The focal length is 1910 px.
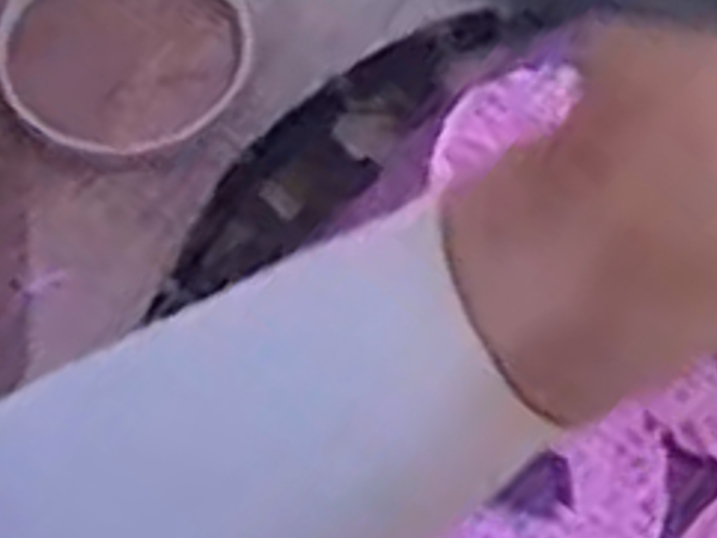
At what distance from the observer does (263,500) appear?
35.8cm

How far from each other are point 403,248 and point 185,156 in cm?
32.1

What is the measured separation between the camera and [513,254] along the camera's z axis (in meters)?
0.32

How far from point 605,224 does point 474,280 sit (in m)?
0.03

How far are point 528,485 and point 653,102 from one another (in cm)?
29.6

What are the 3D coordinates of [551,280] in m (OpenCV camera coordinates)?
(0.032, 0.002, 0.315)

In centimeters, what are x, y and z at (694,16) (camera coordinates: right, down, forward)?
(4.1, -3.1, 23.6)

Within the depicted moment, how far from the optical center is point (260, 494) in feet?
1.18

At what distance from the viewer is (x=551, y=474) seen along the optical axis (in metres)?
0.59

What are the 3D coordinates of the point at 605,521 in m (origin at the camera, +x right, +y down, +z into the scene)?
(0.074, 0.076, 0.577)

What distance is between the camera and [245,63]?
0.66 m

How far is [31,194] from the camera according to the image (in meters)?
0.64

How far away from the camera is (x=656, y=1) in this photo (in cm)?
23.4

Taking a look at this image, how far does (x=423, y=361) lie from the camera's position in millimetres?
337

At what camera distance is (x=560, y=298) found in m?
0.32
